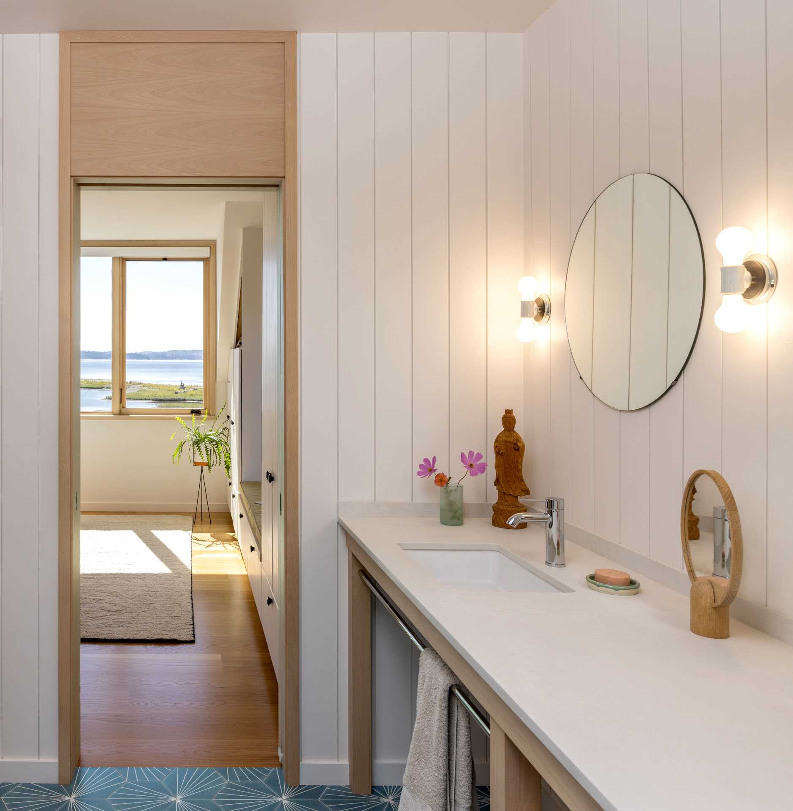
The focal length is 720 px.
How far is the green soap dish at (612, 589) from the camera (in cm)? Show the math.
Edges: (586, 582), (639, 589)
Actual size ≈ 11.3 cm
Apparent size = √((639 − 586)² + (589 − 582)²) = 53 px
Distance = focal length × actual size ÷ apparent size = 720 × 11.3 ÷ 53 = 153.5 cm
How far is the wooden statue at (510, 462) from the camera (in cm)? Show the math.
Edges: (511, 409), (507, 528)
Actual size ≈ 37.1 cm
Apparent size = √((511 − 507)² + (528 − 409)²) = 119 px
Distance = focal length × actual size ÷ apparent size = 720 × 37.1 ÷ 119 = 224.5 cm
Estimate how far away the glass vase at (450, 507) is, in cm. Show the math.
Edges: (451, 484), (451, 526)
Actual size ≈ 13.2 cm
Apparent size = 526 − 484 = 42 px
Distance = focal length × actual size ÷ apparent size = 720 × 13.2 ÷ 42 = 226.3 cm
